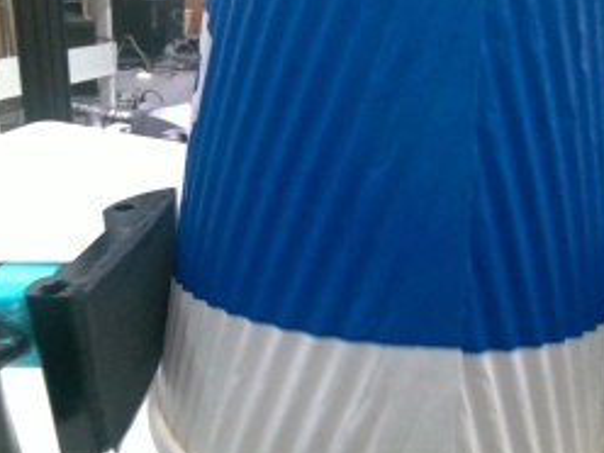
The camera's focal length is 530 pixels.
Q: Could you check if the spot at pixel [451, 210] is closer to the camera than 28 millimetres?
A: no
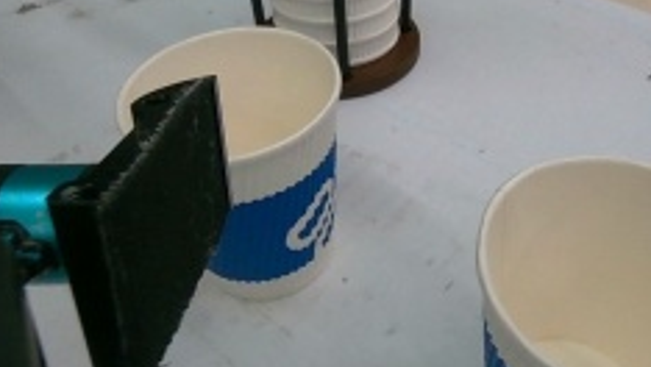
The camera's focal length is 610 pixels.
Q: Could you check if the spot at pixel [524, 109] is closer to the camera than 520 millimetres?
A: yes
